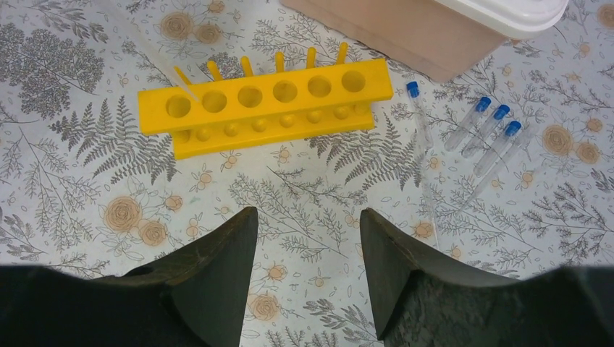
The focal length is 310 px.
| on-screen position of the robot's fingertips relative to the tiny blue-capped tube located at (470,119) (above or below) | Below. |
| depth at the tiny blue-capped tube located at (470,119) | 38.5 centimeters. |
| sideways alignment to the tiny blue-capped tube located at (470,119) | 19.9 centimeters to the right. |
